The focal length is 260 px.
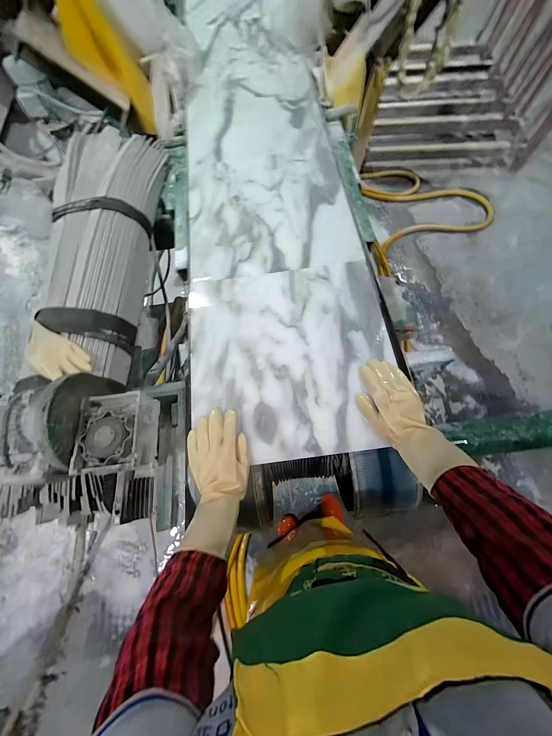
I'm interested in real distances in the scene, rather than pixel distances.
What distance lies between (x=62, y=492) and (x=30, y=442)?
26.4cm

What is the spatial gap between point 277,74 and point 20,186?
6.793 feet

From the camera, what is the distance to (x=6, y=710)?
3.121 feet

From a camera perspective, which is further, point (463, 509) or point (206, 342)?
point (206, 342)

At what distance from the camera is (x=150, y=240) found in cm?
93.6

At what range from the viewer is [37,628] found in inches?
41.94

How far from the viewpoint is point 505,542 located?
0.874ft

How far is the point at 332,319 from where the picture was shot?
0.619 m

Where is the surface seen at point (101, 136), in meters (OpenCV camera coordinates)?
(-0.586, -0.776, 0.885)

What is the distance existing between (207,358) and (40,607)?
1.377 meters

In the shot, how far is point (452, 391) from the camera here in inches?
51.46

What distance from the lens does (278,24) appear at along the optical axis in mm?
1016

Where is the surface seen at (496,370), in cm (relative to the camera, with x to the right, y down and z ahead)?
(110.8, 1.3, 132.5)

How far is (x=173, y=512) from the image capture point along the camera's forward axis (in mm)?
532

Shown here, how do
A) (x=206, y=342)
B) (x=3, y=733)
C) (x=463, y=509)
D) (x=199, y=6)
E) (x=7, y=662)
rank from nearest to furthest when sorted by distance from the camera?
(x=463, y=509) → (x=206, y=342) → (x=3, y=733) → (x=7, y=662) → (x=199, y=6)

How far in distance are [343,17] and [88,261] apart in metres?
1.198

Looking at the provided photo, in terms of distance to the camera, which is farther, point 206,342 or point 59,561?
point 59,561

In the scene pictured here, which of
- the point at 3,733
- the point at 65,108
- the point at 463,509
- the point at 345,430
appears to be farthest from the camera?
the point at 65,108

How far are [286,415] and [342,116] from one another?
44.05 inches

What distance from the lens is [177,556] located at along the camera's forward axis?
361 millimetres

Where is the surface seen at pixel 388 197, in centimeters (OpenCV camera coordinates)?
(74.8, -113.2, 175.3)

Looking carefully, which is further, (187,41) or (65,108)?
(65,108)

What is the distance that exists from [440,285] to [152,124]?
1.573 metres
